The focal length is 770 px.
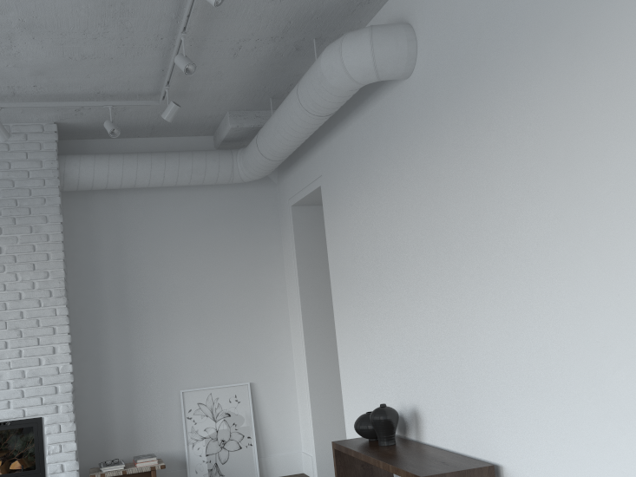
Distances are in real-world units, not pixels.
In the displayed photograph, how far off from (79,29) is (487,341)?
9.63ft

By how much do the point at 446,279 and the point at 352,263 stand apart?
1460 millimetres

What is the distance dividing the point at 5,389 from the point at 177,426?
1.57 meters

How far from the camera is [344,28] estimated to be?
4.96 meters

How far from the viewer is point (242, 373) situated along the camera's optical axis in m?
7.08

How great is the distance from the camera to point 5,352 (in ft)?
19.6

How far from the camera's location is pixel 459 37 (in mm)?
3801

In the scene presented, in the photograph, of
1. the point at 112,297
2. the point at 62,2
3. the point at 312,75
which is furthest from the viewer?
the point at 112,297

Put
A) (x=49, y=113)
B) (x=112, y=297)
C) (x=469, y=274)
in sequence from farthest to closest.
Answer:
1. (x=112, y=297)
2. (x=49, y=113)
3. (x=469, y=274)

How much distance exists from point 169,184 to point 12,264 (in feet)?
4.84

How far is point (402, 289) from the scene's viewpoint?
15.3ft

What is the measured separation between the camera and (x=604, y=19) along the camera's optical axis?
9.12 feet

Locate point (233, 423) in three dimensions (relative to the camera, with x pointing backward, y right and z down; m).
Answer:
(-6.94, -0.76, 1.68)

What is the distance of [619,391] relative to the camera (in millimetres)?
2832

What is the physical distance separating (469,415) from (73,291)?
408 centimetres

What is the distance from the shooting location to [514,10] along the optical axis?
10.9ft

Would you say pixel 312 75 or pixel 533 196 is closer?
pixel 533 196

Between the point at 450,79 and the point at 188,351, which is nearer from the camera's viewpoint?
the point at 450,79

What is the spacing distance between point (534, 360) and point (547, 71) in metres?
1.22

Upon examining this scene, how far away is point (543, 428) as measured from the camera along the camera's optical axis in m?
3.32

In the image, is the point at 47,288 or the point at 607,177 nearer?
the point at 607,177

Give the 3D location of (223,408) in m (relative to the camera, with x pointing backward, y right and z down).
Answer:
(-6.94, -0.86, 1.54)

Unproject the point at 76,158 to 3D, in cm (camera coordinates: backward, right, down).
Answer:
(-648, -204, -68)
